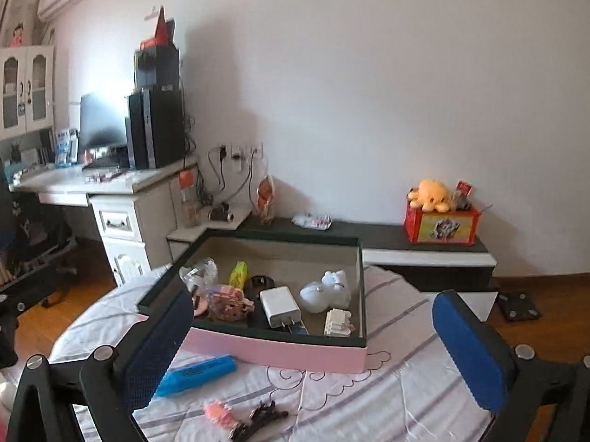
Does a push to the right in the image carry the pink block toy toward or away from the yellow plush?
Answer:
toward
Is the right half of the image free of the yellow plush?
Answer:
no
Which of the white figurine or the pink block toy would a right-to-left scan of the image pass over second?
Answer:
the pink block toy
If the white figurine stays put and the pink hair clip located at column 220, row 414 is nudged sideways toward it, is the pink hair clip located at column 220, row 414 nudged right or left?
Answer:
right
Does a rightward nudge carry the low dark cabinet located at column 385, row 241 toward the centre or away from the centre of the image?
Answer:
away from the centre
